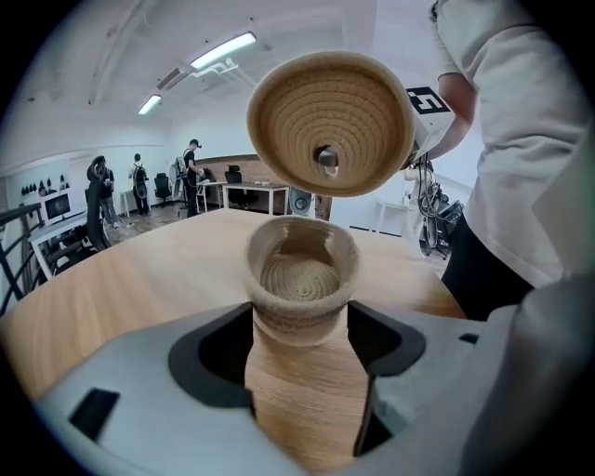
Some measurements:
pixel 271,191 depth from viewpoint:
2.32 m
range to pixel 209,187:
3.54 m
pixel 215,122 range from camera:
2.71 m
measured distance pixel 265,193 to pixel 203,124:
2.80 m
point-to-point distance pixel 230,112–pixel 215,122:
0.52 m
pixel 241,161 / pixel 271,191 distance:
1.59 m
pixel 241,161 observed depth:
3.06 m
